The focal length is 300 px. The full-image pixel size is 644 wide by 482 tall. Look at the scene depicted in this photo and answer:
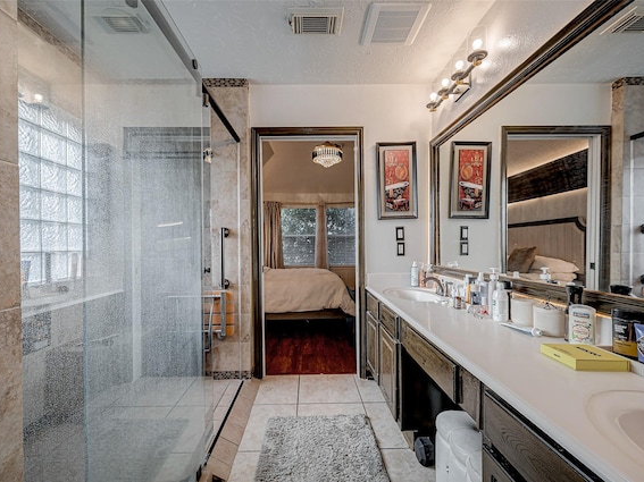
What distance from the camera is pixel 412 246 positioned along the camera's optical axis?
2.73 m

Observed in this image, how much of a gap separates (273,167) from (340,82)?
296 centimetres

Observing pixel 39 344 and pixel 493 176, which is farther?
pixel 493 176

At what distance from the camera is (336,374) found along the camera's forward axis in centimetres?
272

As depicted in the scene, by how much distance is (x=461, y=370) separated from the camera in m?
1.09

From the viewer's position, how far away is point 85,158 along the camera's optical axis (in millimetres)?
882

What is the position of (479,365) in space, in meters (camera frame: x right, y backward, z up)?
(0.49, -0.97, -0.39)

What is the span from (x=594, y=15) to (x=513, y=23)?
572 mm

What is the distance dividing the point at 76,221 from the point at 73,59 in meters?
0.50

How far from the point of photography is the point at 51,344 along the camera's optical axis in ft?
3.02

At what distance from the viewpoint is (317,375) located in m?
2.69

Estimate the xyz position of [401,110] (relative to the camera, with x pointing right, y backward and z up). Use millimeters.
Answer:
(694, -2700, 1153)

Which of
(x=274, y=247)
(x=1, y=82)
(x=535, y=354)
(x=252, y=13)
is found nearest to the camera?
(x=1, y=82)

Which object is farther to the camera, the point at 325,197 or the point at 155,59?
the point at 325,197

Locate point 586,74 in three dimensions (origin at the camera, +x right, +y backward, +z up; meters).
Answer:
(1.04, -1.24, 0.66)

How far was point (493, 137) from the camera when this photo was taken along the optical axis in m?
1.86

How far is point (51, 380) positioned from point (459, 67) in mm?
2580

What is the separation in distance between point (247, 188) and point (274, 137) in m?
0.53

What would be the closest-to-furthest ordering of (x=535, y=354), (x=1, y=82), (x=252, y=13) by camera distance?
(x=1, y=82) < (x=535, y=354) < (x=252, y=13)

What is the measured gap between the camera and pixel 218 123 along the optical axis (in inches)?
97.3

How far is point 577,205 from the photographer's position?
1259 millimetres

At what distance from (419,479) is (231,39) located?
2850 mm

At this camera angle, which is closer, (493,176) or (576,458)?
(576,458)
